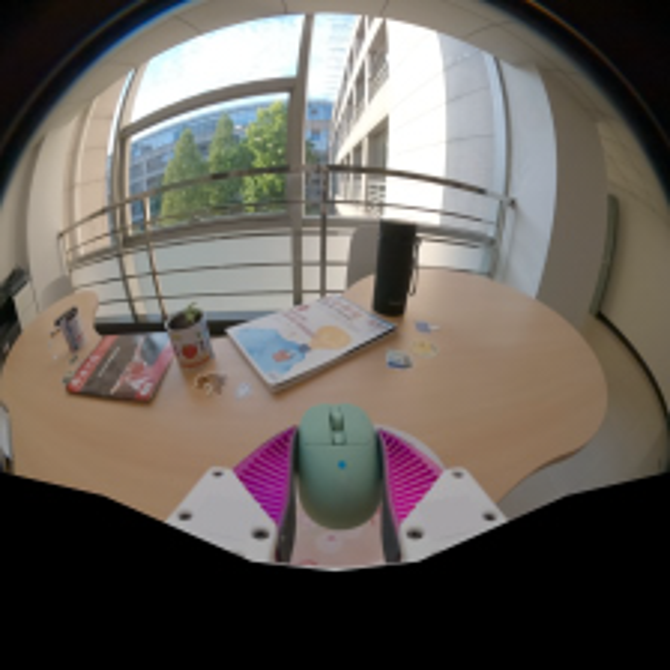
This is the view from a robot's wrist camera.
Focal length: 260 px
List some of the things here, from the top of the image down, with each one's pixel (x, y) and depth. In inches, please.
- gray chair: [366, 240]; 46.5 in
- black cylindrical speaker: [396, 252]; 20.3 in
- white mug: [192, 345]; 15.0 in
- white book: [282, 348]; 17.5 in
- small sticker: [426, 348]; 18.8 in
- small sticker: [396, 360]; 17.5 in
- small sticker: [210, 384]; 14.8 in
- small sticker: [243, 390]; 14.6 in

